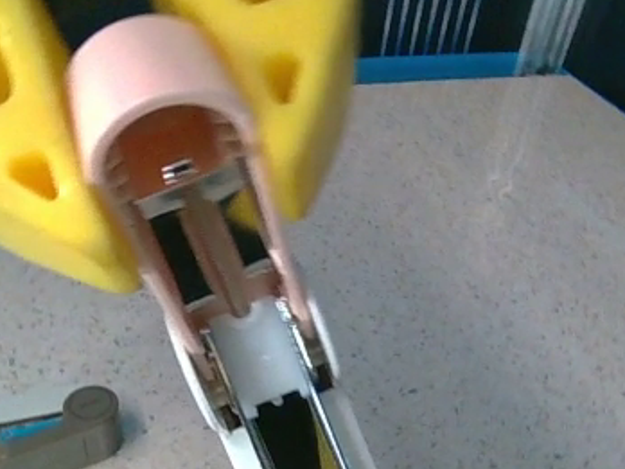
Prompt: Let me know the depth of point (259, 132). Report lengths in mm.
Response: 90 mm

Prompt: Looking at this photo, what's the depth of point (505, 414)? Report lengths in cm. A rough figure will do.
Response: 39 cm

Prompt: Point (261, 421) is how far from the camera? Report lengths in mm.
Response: 130 mm

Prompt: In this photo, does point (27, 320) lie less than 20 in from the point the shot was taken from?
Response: yes

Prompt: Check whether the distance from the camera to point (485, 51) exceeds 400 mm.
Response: yes

